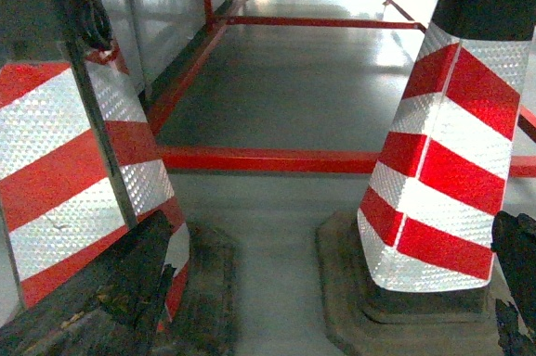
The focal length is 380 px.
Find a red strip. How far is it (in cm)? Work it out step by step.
Pixel: (71, 168)
Endpoints: (3, 208), (99, 153)
Span in the image = sqrt((99 - 3)^2 + (208 - 153)^2) = 111 px
Actual span: about 12.0 cm
Depth = focal length * actual span / span in the image = 380 * 12.0 / 111 = 41.1 cm
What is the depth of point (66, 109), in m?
0.368
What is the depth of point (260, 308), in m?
0.688
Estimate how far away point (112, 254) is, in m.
0.079
